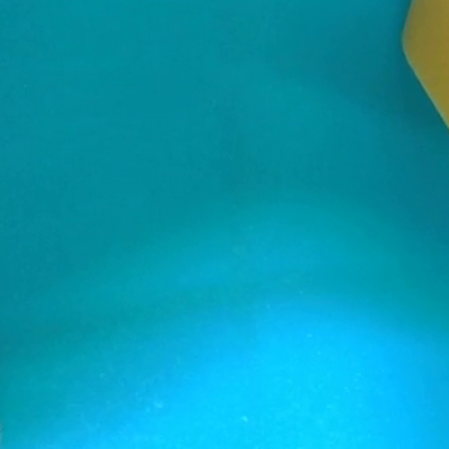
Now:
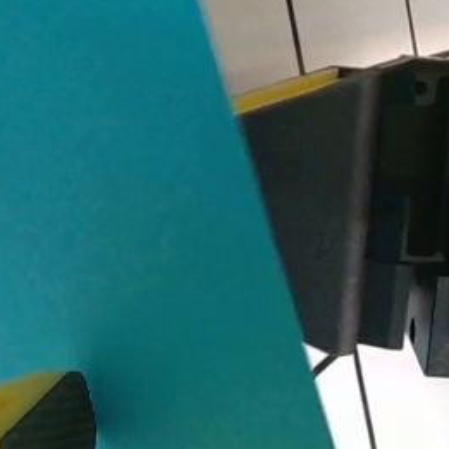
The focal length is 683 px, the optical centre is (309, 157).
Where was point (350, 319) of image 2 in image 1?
moved
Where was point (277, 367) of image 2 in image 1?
moved
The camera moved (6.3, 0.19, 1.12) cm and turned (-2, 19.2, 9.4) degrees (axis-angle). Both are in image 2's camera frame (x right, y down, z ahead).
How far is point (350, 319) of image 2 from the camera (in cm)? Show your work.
Same point in image 1: it moved, so can't triangulate
Depth by eye ≈ 14.4 cm
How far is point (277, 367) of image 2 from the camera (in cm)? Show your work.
Same point in image 1: it moved, so can't triangulate
Depth by eye ≈ 7.7 cm
